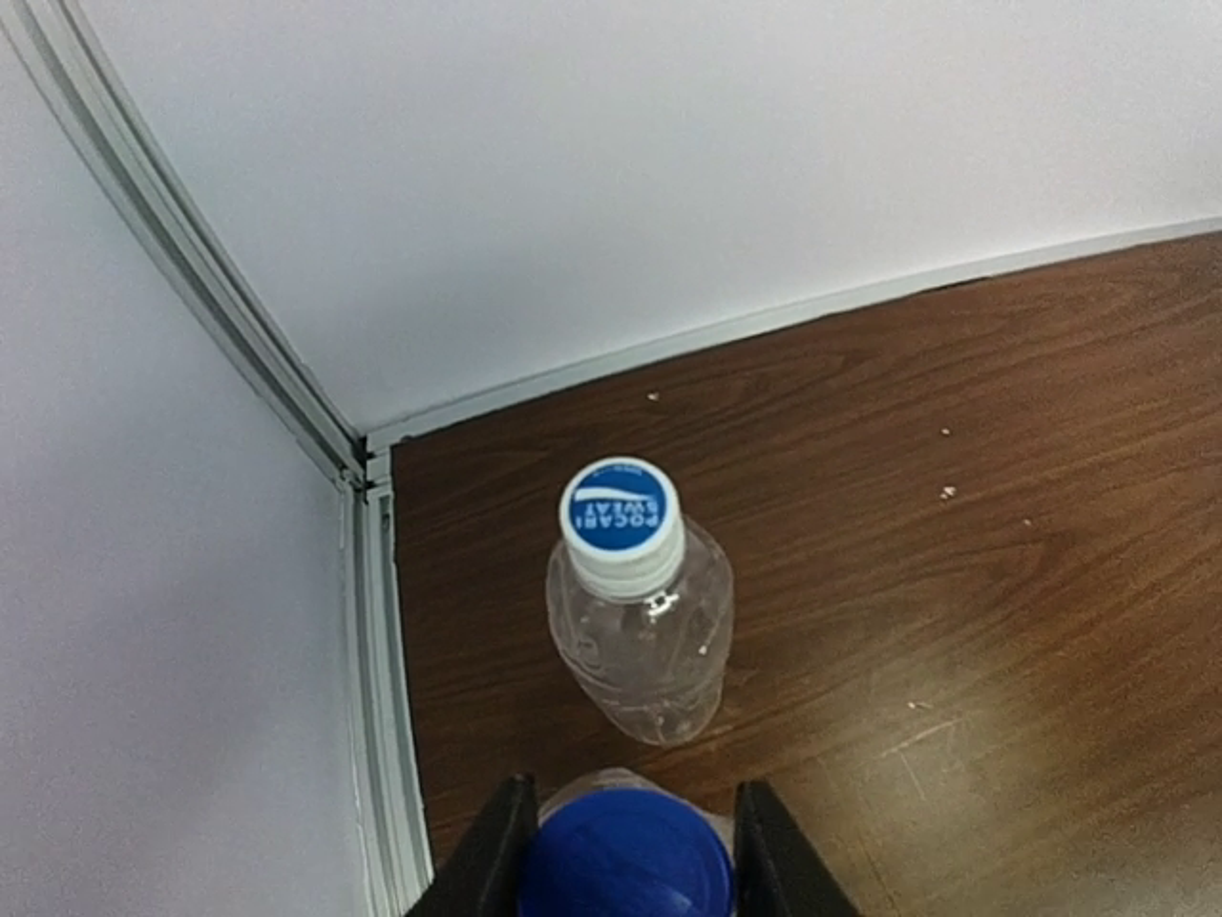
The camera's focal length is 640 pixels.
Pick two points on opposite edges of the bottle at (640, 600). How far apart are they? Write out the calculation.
Actual span ≈ 6.1 cm
Edges: (548, 600), (732, 600)
Span in the image = 732 − 548 = 184 px
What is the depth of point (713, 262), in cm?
45.3
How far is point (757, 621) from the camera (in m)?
0.352
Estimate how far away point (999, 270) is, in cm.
48.0
